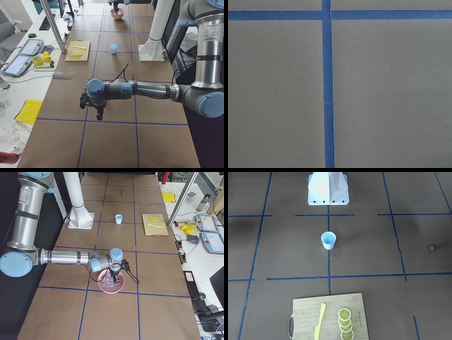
The point at (378, 57) is at a depth of 15.3 inches.
The point at (409, 139) is at a depth of 15.5 inches.
The point at (262, 79) is at a depth of 14.8 inches.
The point at (294, 128) is at a depth of 14.9 inches.
The point at (316, 29) is at a depth of 15.0 inches.
